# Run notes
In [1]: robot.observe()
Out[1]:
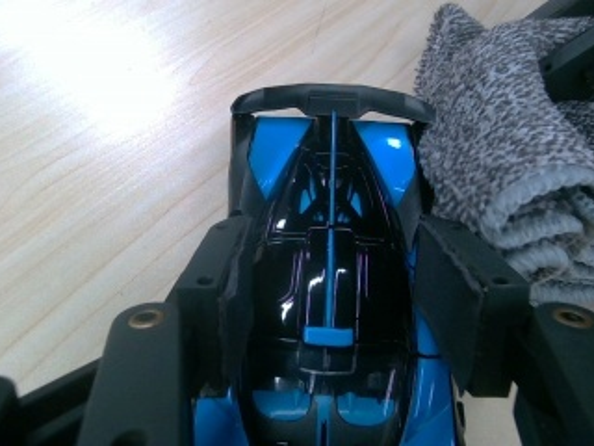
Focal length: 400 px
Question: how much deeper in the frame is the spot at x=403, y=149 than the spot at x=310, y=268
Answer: Approximately 30 mm

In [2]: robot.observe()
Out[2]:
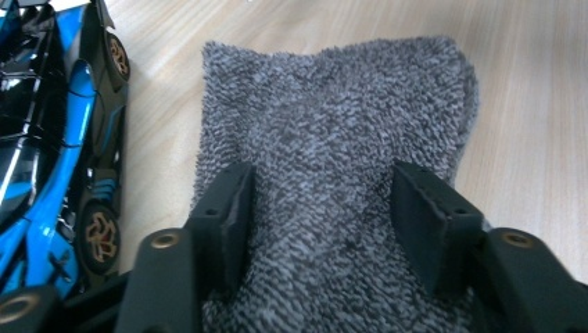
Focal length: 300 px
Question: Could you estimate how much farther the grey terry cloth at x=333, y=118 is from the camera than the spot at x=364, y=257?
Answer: Approximately 20 mm

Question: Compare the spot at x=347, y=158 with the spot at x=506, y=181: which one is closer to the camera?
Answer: The spot at x=347, y=158

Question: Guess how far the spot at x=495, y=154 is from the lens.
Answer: Approximately 135 mm

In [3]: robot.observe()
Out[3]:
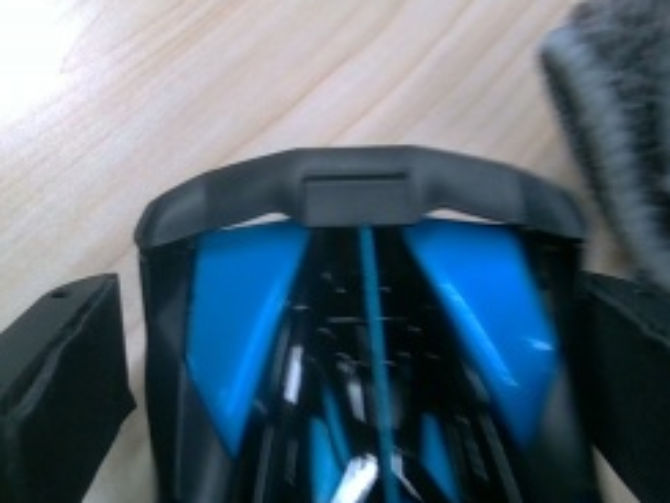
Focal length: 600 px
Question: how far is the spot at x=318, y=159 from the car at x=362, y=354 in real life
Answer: Approximately 26 mm

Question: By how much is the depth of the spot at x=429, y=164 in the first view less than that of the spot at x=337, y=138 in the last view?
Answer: 25 mm

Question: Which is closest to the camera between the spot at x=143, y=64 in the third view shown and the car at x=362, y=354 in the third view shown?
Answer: The car at x=362, y=354 in the third view shown

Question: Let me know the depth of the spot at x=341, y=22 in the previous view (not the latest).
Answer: Approximately 179 mm

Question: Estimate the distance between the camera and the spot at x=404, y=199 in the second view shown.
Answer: Approximately 87 mm

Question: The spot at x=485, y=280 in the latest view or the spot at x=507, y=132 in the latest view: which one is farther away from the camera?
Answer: The spot at x=507, y=132 in the latest view

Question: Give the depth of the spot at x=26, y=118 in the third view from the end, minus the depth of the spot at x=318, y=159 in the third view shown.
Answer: 98 mm

